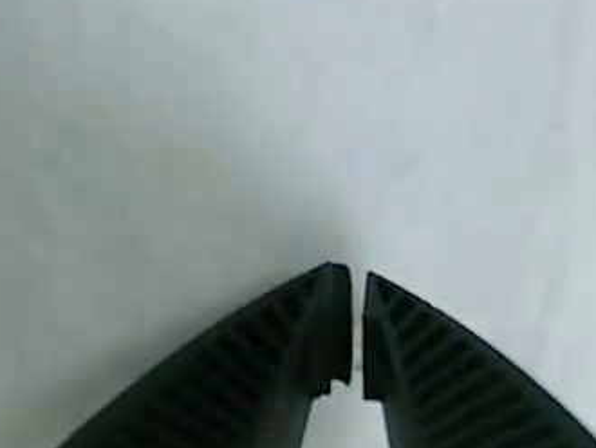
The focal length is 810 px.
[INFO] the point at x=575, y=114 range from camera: 0.127m
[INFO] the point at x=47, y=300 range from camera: 0.124m
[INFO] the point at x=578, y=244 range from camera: 0.130m
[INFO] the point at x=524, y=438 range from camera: 0.093m
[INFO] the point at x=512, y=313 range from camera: 0.130m
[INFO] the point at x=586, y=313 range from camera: 0.132m
